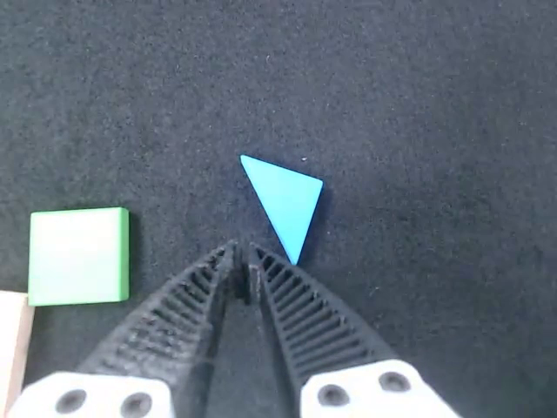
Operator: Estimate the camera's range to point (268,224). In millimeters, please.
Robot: 159 millimeters.
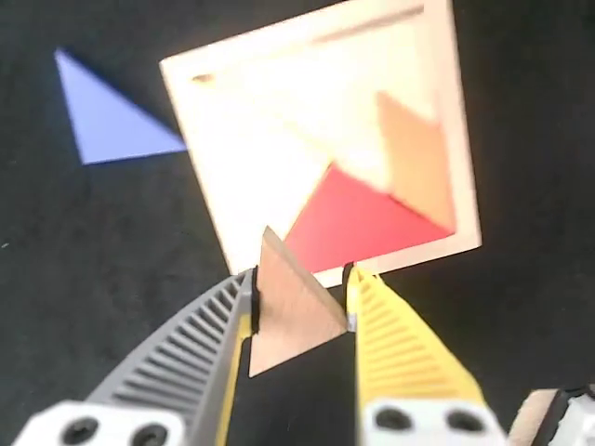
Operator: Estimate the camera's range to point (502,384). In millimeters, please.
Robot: 229 millimeters.
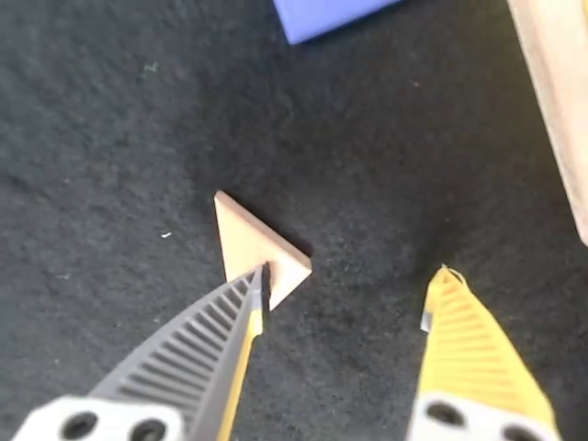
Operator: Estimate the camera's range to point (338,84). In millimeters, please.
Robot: 102 millimeters.
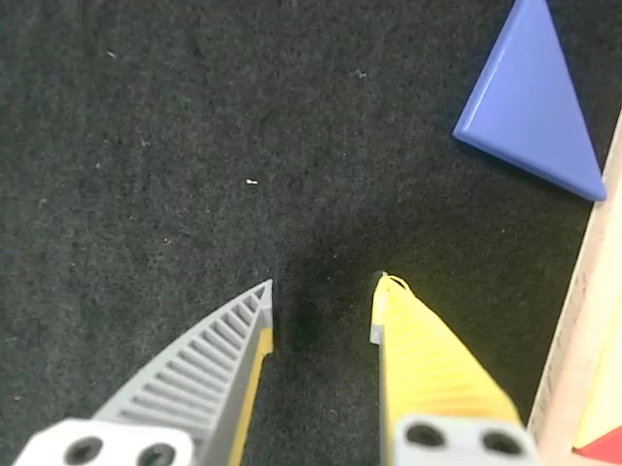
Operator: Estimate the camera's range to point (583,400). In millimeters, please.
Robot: 133 millimeters.
